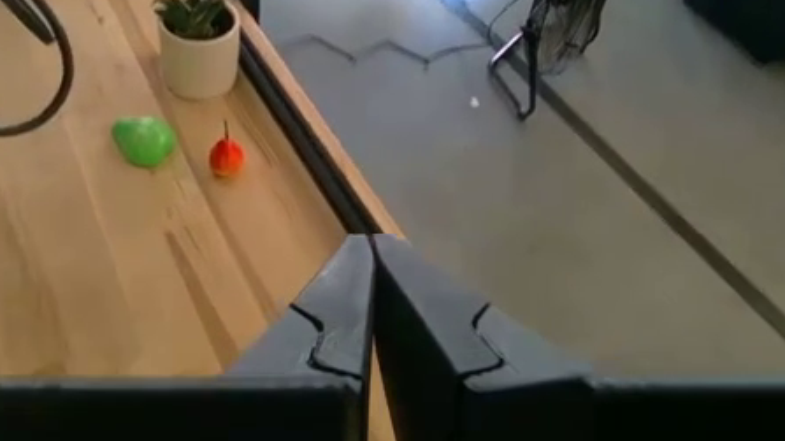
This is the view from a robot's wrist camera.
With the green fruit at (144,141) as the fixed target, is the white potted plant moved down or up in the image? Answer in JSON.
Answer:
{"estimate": "down"}
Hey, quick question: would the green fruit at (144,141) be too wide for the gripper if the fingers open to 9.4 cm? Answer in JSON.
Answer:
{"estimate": false}
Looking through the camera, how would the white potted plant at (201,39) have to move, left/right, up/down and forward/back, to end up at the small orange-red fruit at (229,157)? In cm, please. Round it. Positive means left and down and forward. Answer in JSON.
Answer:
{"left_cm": -3, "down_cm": 11, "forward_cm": -4}
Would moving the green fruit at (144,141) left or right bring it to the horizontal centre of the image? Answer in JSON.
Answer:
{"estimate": "right"}
